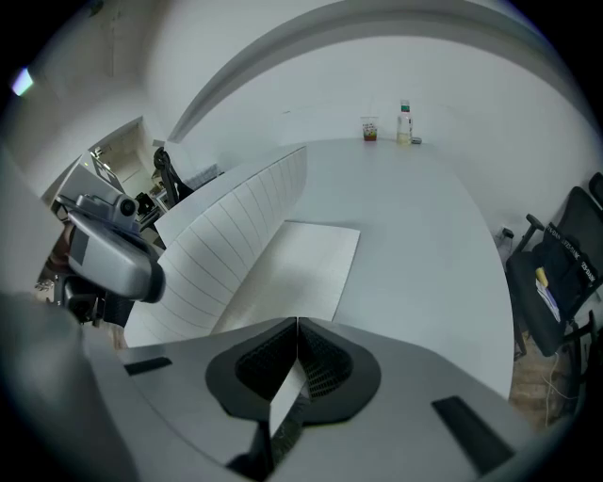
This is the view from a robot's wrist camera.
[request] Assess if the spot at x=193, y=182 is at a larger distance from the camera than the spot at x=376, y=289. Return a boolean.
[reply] True
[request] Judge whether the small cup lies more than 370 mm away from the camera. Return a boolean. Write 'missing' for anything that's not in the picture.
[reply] True
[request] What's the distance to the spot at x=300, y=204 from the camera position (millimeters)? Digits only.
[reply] 246
